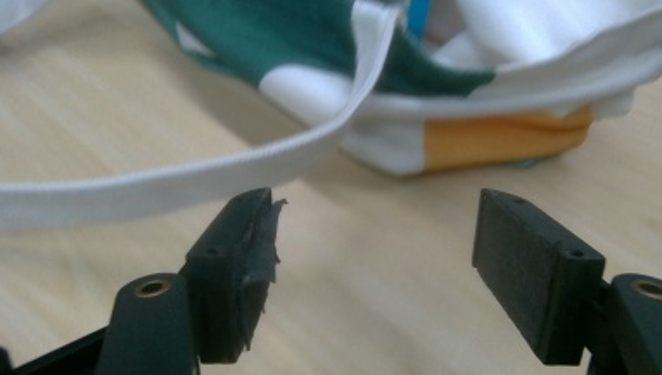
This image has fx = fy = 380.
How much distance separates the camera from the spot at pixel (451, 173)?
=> The depth is 190 mm.
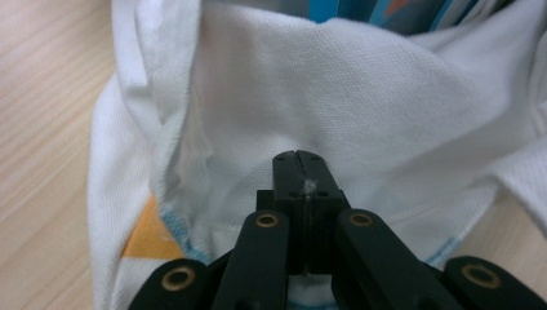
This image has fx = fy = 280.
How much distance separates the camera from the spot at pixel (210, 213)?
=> The depth is 104 mm.
